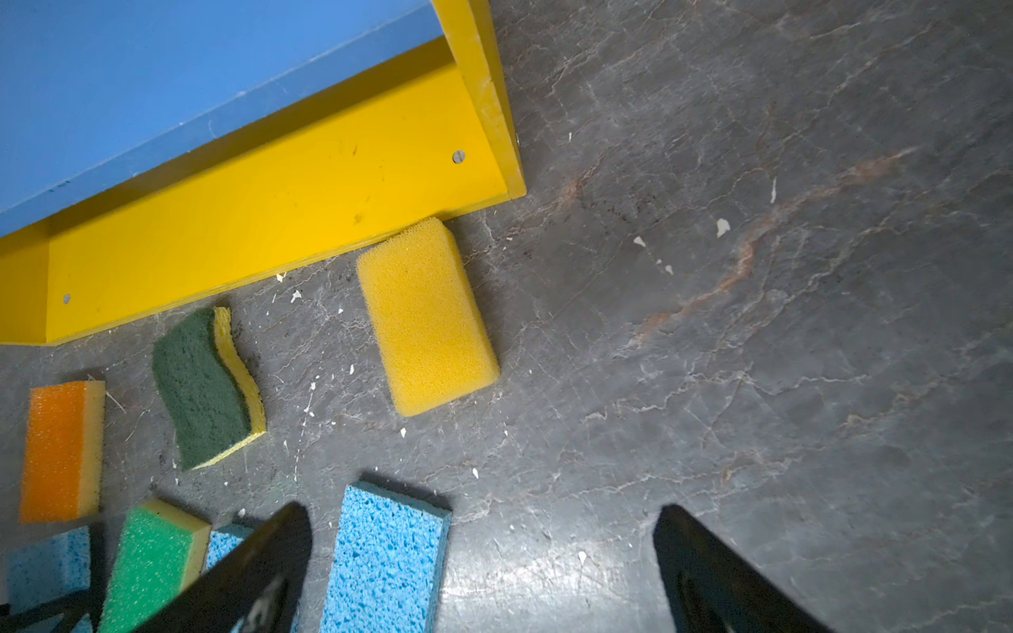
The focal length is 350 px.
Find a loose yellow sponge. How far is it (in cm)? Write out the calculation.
Position in the image: (428, 317)
Endpoints: (394, 236), (451, 400)
Apparent size = sqrt((451 - 394)^2 + (400 - 236)^2) = 174 px
Real size: about 11.2 cm
Distance = focal length * real size / apparent size = 350 * 11.2 / 174 = 22.5 cm
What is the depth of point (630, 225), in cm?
23.2
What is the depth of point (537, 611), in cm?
22.0
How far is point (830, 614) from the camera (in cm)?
18.4
